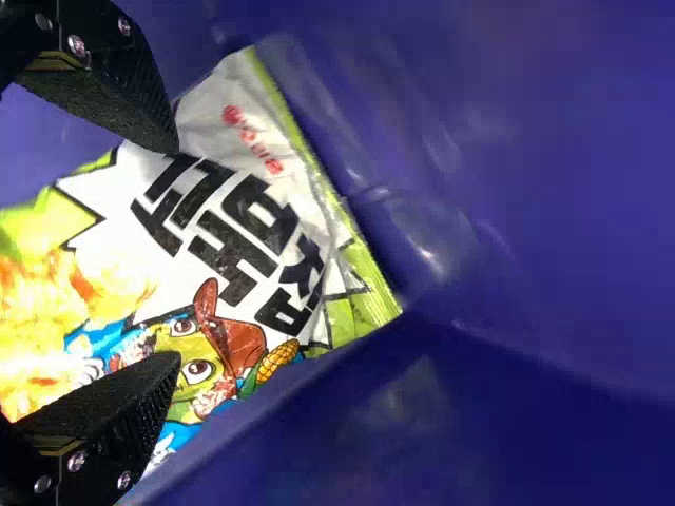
Which of these two is further from the camera: pixel (282,111), pixel (185,369)?
a. pixel (282,111)
b. pixel (185,369)
Answer: a
Tell me if pixel (548,413) is beyond 6 cm from the camera.
a. Yes
b. No
Answer: a
Give the range difference of pixel (329,377) relative to pixel (242,352).
a. 8.3 cm
b. 4.1 cm
c. 2.9 cm
d. 5.9 cm
Answer: b
Let me know the depth of the snack bag at (248,242).
a. 20.3 cm
b. 13.6 cm
Answer: a
